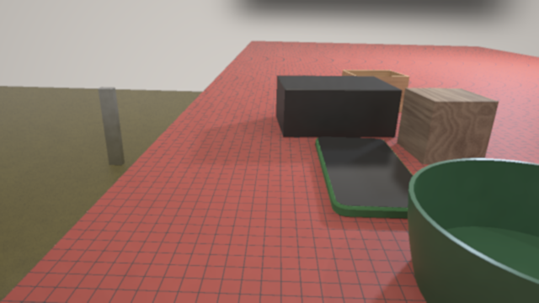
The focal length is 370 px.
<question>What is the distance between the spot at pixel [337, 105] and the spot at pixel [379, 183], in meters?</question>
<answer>approximately 0.13m</answer>
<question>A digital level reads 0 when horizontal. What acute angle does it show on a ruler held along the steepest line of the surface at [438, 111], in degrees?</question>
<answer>approximately 90 deg</answer>
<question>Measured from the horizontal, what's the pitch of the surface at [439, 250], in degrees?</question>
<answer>approximately 83 deg</answer>
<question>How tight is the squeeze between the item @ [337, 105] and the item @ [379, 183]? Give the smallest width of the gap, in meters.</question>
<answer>approximately 0.02m</answer>
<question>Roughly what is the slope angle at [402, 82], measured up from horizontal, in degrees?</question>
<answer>approximately 90 deg</answer>
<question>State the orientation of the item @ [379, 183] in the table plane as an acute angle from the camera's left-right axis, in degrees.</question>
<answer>approximately 89 deg</answer>
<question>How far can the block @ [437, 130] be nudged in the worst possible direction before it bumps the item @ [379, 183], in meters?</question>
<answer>approximately 0.02m</answer>
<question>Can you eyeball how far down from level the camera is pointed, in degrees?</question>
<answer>approximately 21 deg</answer>
